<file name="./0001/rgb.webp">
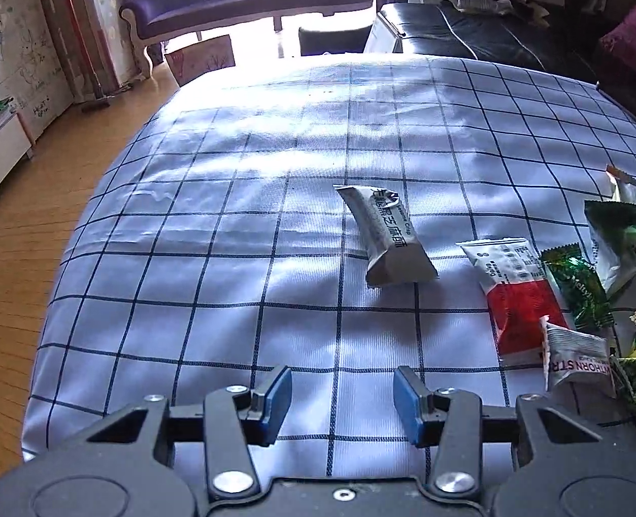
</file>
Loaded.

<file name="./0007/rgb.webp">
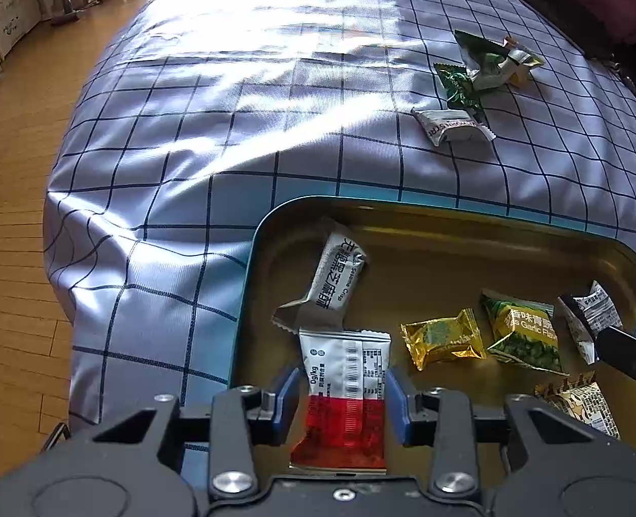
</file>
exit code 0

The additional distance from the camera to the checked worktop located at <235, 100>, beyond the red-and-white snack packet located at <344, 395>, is 4 in.
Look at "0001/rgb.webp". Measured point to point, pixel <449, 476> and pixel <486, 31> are 67 in apart.
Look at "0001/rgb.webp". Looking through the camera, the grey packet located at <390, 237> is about 8 in away.
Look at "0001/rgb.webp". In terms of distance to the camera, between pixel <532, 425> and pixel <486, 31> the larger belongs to pixel <486, 31>.
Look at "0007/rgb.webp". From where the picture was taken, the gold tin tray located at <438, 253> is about 10 in away.
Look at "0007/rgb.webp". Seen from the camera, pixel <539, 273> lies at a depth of 10 in.
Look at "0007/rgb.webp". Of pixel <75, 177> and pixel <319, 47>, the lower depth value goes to pixel <75, 177>.
